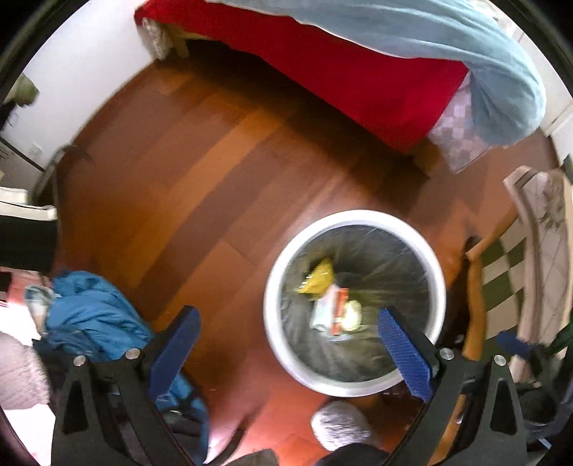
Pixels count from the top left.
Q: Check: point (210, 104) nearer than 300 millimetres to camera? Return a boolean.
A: false
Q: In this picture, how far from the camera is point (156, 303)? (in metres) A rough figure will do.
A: It's 0.53 metres away.
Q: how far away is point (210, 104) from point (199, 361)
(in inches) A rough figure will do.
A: Best guess: 34 inches.
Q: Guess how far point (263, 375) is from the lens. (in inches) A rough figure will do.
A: It's about 19 inches away.
